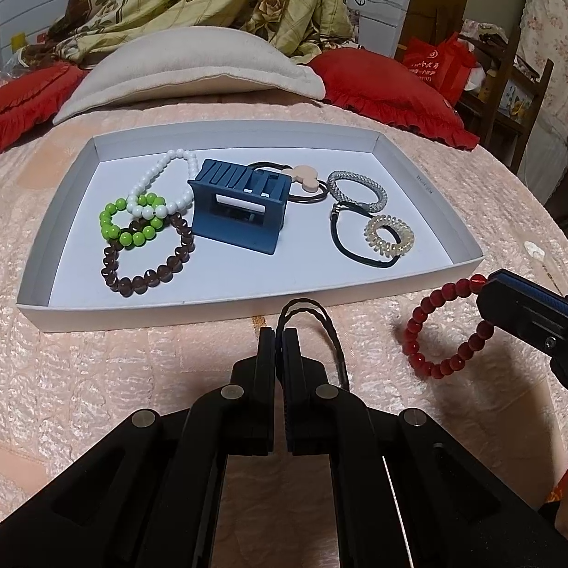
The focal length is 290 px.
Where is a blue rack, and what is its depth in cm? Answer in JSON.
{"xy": [236, 222], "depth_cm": 19.2}
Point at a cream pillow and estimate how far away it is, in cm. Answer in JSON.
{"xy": [192, 60], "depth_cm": 32.0}
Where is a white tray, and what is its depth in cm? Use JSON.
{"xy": [223, 281], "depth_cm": 18.0}
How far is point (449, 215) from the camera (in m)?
0.226
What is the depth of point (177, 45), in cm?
31.8
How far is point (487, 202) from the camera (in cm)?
31.7
